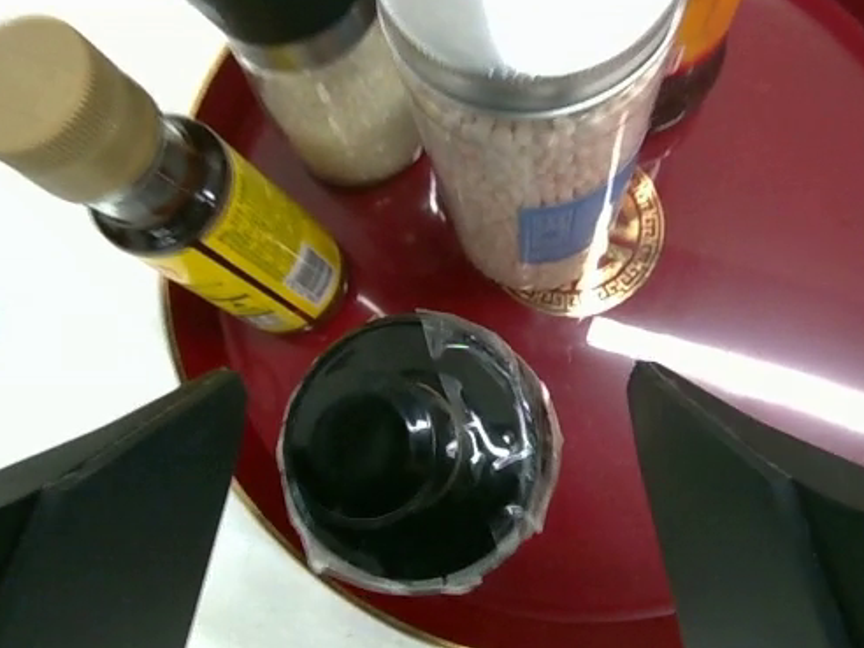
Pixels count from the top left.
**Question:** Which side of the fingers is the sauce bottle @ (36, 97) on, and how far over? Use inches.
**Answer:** 2.8 in left, roughly.

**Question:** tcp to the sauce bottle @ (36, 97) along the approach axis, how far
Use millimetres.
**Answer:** 24 mm forward.

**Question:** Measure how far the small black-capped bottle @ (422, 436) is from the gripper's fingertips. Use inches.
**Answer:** Approximately 1.0 in.

